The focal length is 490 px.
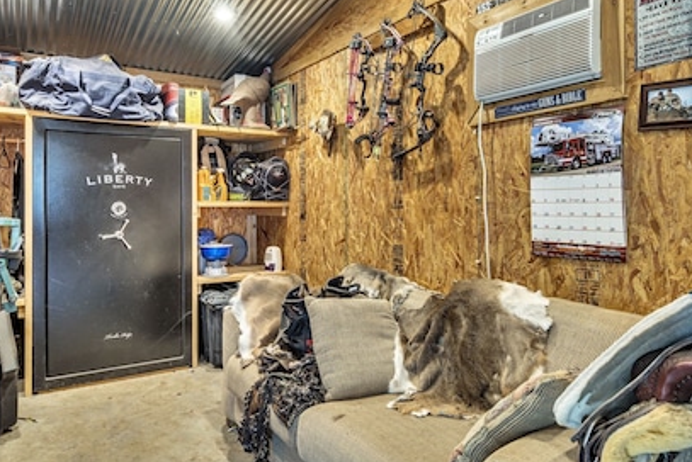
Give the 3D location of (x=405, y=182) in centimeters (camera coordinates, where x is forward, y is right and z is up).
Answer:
(304, 37, 31)

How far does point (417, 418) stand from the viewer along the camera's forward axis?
195cm

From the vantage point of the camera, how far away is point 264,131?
4307 millimetres

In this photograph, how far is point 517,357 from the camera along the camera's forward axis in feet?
6.50

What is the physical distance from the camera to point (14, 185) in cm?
385

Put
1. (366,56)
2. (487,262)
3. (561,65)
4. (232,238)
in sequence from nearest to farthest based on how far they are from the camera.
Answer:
(561,65) → (487,262) → (366,56) → (232,238)

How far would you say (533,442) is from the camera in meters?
1.32

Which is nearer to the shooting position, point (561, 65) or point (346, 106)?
point (561, 65)

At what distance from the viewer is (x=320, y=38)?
151 inches

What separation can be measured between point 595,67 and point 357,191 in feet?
5.99

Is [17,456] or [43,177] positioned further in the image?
[43,177]

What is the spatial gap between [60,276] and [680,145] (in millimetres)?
3774

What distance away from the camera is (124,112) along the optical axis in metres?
3.62

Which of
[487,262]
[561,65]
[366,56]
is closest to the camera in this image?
[561,65]

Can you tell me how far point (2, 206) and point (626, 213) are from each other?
4.34m

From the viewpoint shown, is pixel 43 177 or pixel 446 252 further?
pixel 43 177

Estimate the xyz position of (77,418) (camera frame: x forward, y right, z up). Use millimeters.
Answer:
(3109, -1686, -1169)

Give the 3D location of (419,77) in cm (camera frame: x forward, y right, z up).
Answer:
(285, 43, 91)

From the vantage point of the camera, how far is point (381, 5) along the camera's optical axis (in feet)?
10.5

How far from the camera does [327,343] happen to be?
2.27m

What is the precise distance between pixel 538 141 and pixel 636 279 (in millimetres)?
713

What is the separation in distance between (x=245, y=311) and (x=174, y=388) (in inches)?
50.3

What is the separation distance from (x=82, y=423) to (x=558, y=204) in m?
2.98
